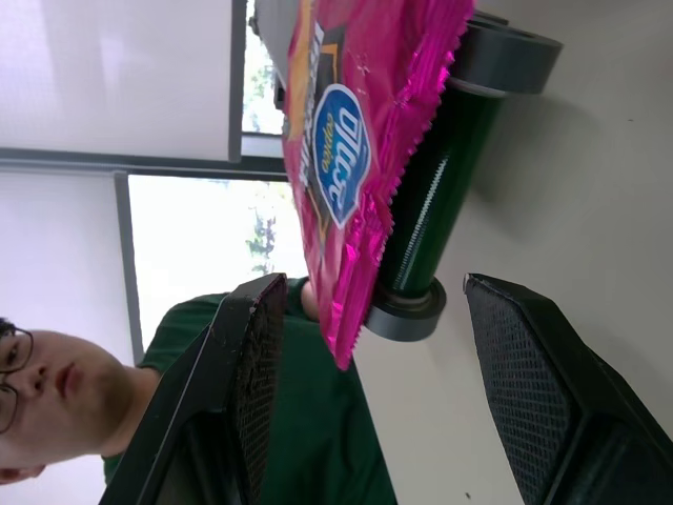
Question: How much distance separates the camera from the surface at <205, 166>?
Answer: That's 102.2 cm.

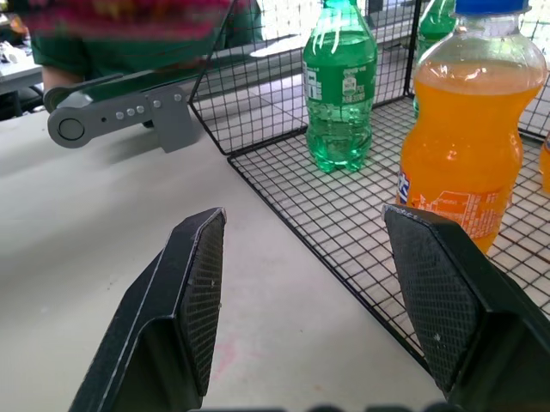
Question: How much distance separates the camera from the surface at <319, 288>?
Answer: That's 23.5 cm.

